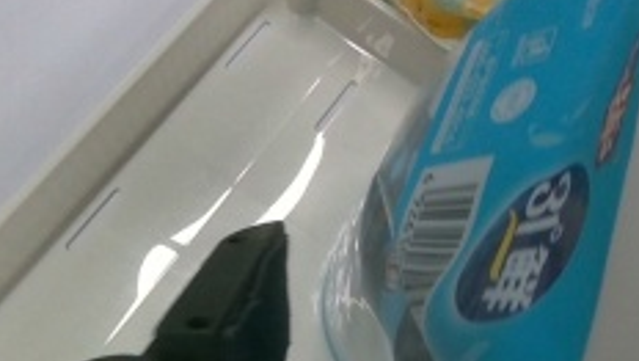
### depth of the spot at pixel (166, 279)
11.1 inches

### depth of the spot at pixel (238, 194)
11.7 inches

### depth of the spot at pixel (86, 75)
12.3 inches

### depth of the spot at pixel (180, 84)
12.0 inches

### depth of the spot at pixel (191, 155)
11.8 inches

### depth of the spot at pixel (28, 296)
10.8 inches

